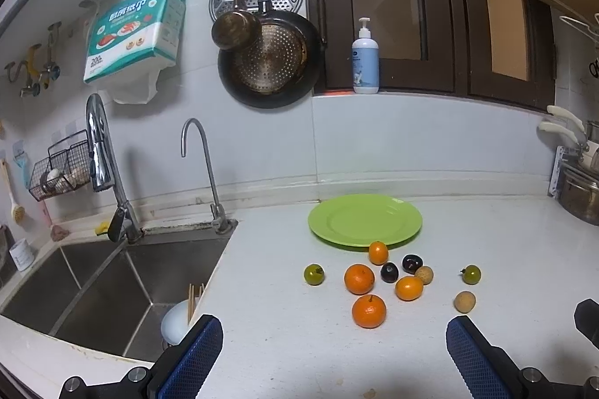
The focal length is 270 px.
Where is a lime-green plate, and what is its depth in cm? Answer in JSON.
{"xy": [358, 220], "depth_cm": 53.0}
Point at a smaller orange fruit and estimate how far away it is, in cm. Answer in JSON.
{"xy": [368, 310], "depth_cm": 29.2}
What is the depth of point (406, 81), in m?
0.564
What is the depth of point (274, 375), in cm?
25.2
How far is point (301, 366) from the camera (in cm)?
26.1
